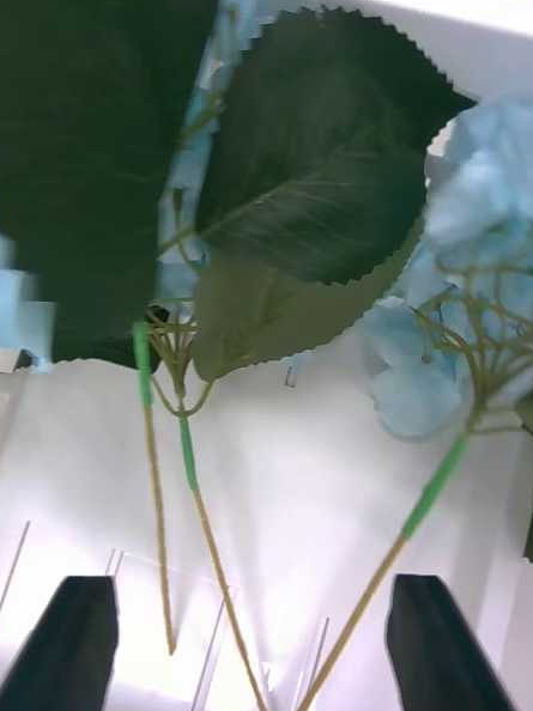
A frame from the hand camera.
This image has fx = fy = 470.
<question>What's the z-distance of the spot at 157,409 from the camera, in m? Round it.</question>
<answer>about 0.24 m</answer>
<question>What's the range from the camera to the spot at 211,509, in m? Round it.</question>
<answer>about 0.23 m</answer>
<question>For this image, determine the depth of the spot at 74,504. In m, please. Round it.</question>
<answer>about 0.23 m</answer>
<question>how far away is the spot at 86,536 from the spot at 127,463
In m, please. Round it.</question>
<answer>about 0.04 m</answer>
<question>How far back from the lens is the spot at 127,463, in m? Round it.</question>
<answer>about 0.24 m</answer>
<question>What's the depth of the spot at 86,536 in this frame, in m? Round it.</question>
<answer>about 0.23 m</answer>
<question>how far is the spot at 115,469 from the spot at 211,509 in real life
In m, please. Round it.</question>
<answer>about 0.05 m</answer>
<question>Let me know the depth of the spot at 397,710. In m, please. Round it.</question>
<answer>about 0.22 m</answer>
